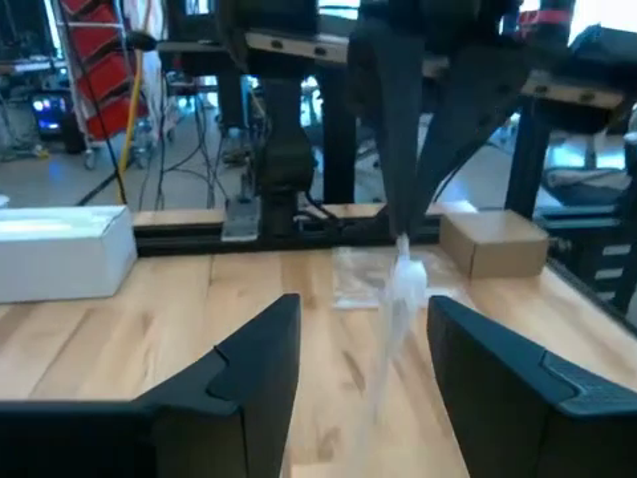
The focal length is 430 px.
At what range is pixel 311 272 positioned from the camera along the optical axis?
1.839 ft

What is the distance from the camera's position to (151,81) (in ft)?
9.929

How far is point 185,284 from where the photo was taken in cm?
53.3

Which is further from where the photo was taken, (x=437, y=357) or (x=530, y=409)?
(x=437, y=357)

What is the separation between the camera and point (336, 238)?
0.623m

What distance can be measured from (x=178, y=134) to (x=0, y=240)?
3313mm

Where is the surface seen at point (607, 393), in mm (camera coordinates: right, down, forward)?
(41, 22, 59)

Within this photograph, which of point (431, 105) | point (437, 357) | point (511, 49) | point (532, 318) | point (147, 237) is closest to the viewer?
point (437, 357)

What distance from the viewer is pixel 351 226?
0.641 m

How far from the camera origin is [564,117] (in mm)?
209

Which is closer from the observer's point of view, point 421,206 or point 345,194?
point 421,206

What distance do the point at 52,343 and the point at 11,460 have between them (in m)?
0.472

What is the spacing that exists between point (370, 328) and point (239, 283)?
0.179 metres

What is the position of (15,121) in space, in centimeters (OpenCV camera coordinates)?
(-263.5, -102.1, 376.9)

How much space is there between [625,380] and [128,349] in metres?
0.468

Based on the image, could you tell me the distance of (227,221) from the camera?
0.661 meters

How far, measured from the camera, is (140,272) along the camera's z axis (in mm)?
561

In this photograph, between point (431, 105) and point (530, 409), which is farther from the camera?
point (431, 105)

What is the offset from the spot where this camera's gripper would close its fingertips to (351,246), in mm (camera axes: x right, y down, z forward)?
(35, -9, 520)

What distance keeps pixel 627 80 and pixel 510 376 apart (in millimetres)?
178

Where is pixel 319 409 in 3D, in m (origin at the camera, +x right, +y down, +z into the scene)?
(0.001, 0.141, 0.353)

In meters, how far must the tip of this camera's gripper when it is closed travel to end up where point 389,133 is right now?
0.089

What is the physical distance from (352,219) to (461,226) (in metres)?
0.166

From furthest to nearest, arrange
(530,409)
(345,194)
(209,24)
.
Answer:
(345,194) > (209,24) > (530,409)

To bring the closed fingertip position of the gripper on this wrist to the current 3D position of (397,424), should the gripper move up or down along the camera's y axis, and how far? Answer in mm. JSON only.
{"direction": "down", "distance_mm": 128}

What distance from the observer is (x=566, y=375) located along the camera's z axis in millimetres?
65

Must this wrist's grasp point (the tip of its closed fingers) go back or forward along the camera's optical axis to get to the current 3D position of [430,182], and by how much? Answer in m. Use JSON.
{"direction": "forward", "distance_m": 0.060}
